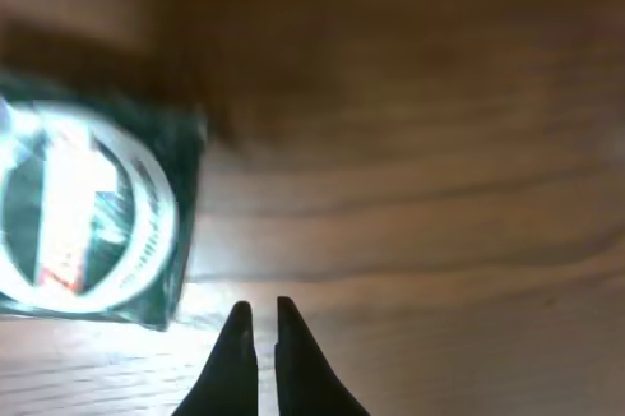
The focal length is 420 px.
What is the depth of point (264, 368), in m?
0.16
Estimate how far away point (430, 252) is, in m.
0.15
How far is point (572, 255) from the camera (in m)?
0.17
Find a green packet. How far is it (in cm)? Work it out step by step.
Pixel: (66, 186)
Edge pixels: (50, 317), (73, 92)
Size in pixels = √((73 − 50)² + (317 − 92)²) = 226 px
Physical size ≈ 6.1 cm
Distance = focal length × physical size / size in pixels = 420 × 6.1 / 226 = 11.3 cm
